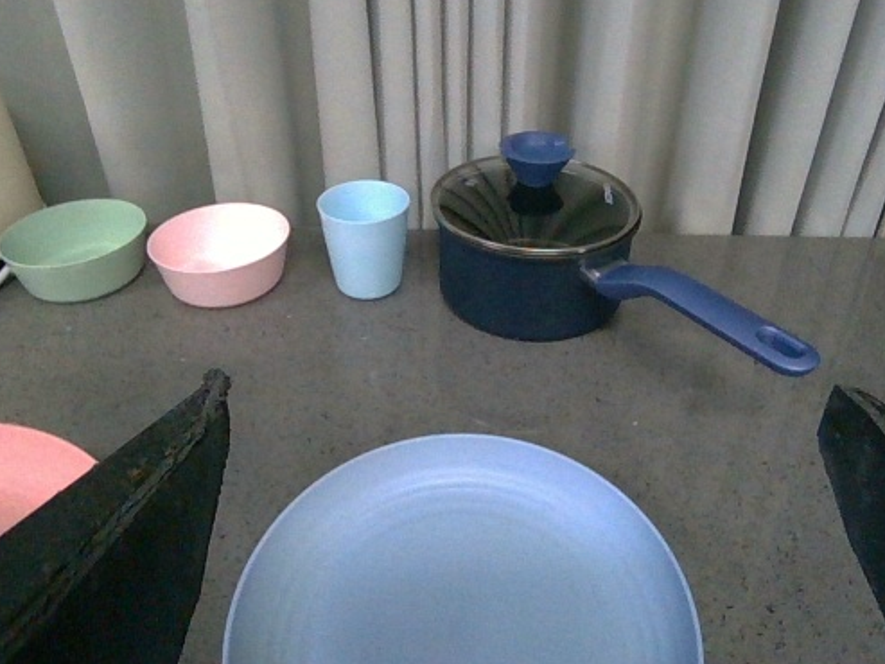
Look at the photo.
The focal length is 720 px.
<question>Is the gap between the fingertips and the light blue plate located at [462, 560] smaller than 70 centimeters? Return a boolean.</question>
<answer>true</answer>
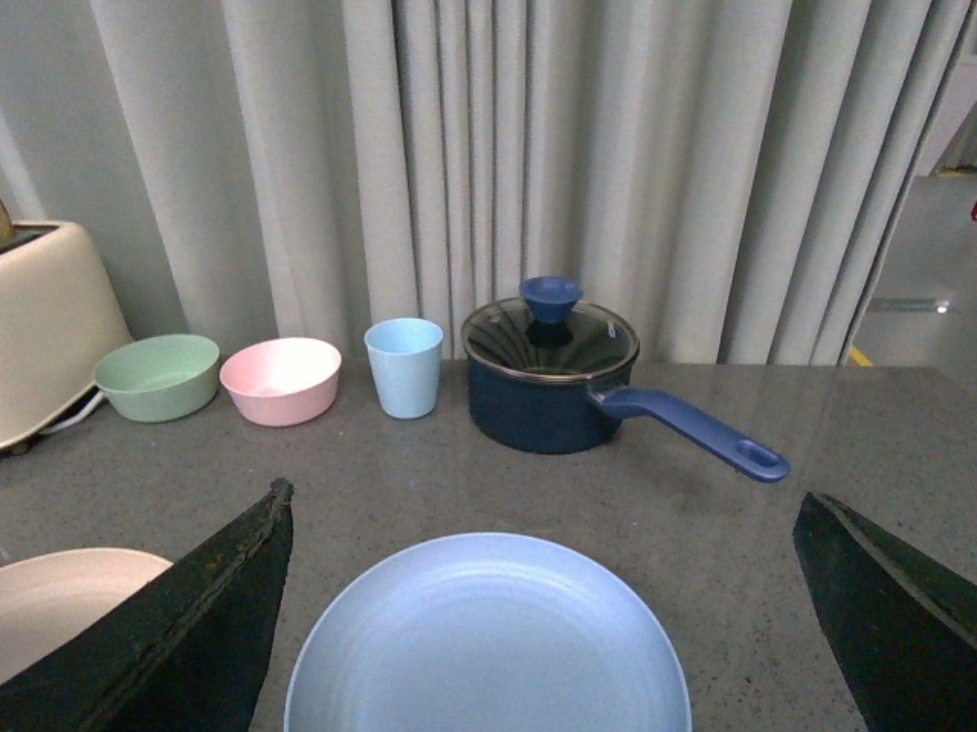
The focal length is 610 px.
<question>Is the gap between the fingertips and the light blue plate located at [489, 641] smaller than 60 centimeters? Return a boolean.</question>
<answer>true</answer>
